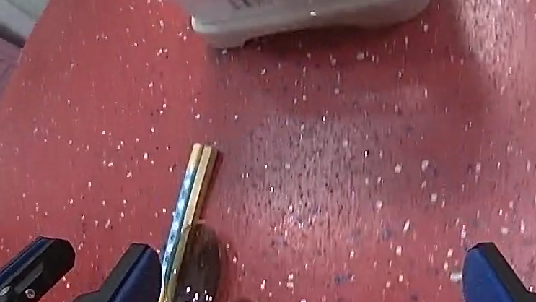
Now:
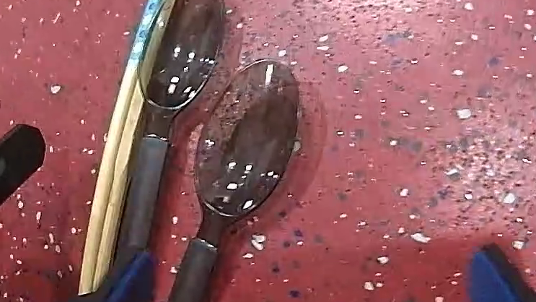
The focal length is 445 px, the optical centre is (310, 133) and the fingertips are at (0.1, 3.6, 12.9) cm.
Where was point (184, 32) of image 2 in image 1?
[195, 263]
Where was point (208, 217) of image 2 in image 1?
out of view
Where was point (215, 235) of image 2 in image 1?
out of view
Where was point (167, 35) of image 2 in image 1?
[183, 265]
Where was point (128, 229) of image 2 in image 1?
out of view
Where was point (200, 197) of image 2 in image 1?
out of view
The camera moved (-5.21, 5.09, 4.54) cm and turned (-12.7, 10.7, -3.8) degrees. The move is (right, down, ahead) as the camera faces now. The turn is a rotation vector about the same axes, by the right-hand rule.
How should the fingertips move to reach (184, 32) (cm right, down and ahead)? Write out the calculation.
Match in image 1: (195, 263)
Lens distortion: too large to triangulate
Depth ~ 15.3 cm
Right of the camera ~ -4.5 cm
Down from the camera ~ -3.6 cm
Offset = (right, down, depth) - fingertips = (-4.5, -3.6, 15.3) - (0.1, 3.6, 12.9) = (-4.6, -7.2, 2.4) cm
Would the fingertips close on that exact spot? no
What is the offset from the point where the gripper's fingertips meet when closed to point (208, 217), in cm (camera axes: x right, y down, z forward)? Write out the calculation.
Match in image 1: out of view, so can't triangulate
Depth ~ 13.7 cm
Right of the camera = (x - centre x) * depth / focal length = (208 - 310) * 13.7 / 445 = -3.1 cm
Down from the camera = (y - centre y) * depth / focal length = (217 - 133) * 13.7 / 445 = 2.6 cm
Offset = (right, down, depth) - fingertips = (-3.1, 2.6, 13.7) - (0.1, 3.6, 12.9) = (-3.2, -1.0, 0.8) cm
Would the fingertips close on that exact spot? maybe
